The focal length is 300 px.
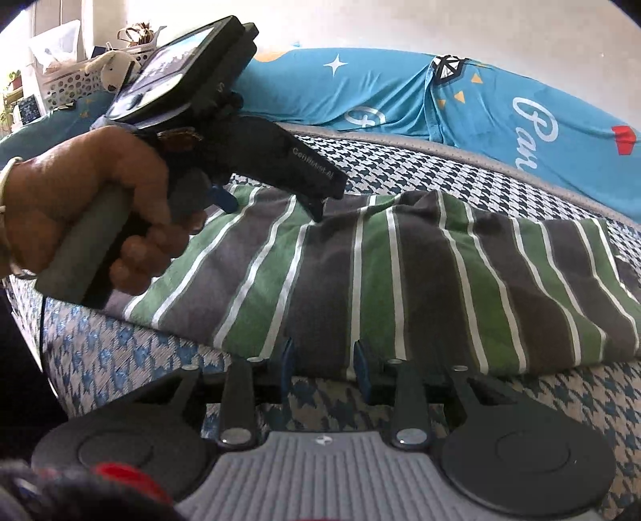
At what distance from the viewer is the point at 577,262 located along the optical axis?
0.211 m

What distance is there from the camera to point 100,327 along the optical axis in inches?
6.66

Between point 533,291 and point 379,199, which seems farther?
point 379,199

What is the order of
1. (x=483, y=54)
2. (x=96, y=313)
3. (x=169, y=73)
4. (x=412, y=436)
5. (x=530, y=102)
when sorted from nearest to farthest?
(x=412, y=436) → (x=169, y=73) → (x=96, y=313) → (x=530, y=102) → (x=483, y=54)

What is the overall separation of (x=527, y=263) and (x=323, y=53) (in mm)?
502

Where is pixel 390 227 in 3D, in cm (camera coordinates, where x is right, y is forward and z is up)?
(5.2, 22.6, 4.1)

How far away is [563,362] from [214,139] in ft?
0.801

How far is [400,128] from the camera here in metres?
0.435

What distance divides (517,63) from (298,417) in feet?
2.010

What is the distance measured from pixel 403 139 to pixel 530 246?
11.22 inches

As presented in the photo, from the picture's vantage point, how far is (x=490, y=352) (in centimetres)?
15.1

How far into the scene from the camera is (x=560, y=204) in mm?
303

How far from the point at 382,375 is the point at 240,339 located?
99mm

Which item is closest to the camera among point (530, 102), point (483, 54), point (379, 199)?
point (379, 199)

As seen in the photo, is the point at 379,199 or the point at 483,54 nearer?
the point at 379,199

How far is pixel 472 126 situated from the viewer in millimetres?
380

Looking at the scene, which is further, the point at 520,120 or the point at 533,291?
the point at 520,120

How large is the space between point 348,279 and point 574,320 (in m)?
0.176

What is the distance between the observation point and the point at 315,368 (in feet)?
0.498

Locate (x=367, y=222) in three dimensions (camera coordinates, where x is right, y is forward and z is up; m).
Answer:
(0.036, 0.237, 0.047)

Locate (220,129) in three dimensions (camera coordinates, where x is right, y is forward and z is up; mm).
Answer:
(-53, 135, 78)

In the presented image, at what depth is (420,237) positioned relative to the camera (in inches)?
8.44

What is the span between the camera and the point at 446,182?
0.327 m
